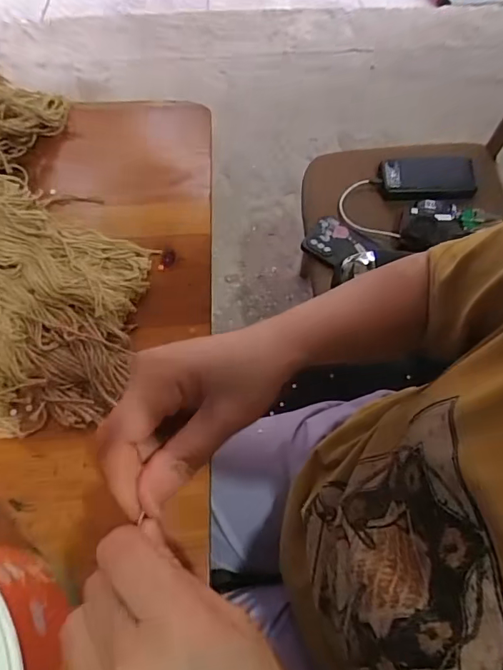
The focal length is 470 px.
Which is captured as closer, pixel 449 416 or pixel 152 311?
pixel 449 416

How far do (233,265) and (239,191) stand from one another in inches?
8.47

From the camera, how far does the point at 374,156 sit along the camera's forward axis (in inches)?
32.35

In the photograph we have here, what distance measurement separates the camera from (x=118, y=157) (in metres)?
0.458

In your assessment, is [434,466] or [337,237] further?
[337,237]

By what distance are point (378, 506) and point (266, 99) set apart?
1348 millimetres

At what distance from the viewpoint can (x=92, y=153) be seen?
0.461m

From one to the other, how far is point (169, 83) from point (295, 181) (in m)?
0.529

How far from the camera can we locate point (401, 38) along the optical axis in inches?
60.28

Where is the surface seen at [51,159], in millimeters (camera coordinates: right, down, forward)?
(-194, -170, 454)

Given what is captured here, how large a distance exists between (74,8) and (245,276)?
1.466m

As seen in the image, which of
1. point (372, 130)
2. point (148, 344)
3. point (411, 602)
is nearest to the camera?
point (411, 602)

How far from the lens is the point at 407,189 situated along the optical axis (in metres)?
0.791

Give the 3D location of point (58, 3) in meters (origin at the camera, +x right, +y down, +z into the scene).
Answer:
(-0.747, -1.284, 1.817)

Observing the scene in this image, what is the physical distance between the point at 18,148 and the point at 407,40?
4.980 ft

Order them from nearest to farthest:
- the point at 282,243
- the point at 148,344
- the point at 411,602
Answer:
1. the point at 411,602
2. the point at 148,344
3. the point at 282,243

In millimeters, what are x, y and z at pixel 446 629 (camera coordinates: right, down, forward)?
(100, 151, 240)

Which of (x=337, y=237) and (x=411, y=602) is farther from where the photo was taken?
(x=337, y=237)

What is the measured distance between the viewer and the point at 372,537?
0.332 m

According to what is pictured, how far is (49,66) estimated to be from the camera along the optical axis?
1428 millimetres

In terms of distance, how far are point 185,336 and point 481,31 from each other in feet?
5.407

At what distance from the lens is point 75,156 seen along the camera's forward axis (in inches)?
18.16

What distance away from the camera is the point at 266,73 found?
4.765ft
